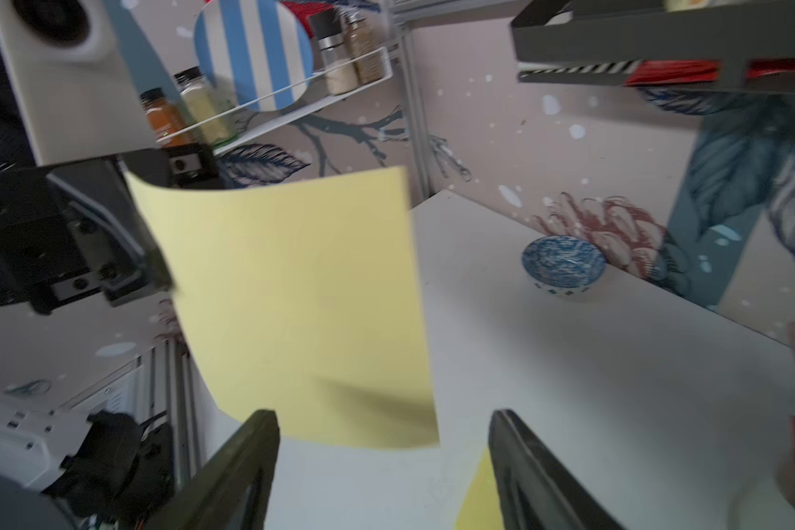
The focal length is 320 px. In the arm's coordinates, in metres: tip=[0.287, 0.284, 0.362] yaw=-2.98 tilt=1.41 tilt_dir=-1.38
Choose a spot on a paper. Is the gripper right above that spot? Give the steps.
Paper: pixel (289, 301)
Going straight down, the gripper lands at: (397, 458)
Offset right in the image ≈ -0.020 m
Offset up in the image ≈ 0.018 m
Image right, in the arm's axes = (cos(yaw), sin(yaw)) = (cos(-2.98), sin(-2.98)) = (-0.987, -0.161)
Image up, in the arm's axes = (-sin(yaw), cos(yaw)) = (0.161, -0.987)
Move = offset right * image right + offset up * image up = -0.020 * (-0.987, -0.161) + 0.018 * (0.161, -0.987) = (0.023, -0.015) m
Goal = tip + move = (0.287, 0.284) + (0.023, -0.015) = (0.310, 0.269) m
Length of the move = sqrt(0.023^2 + (-0.015)^2) = 0.027 m
Lined up (within 0.02 m)? 0.027 >= 0.02, so no
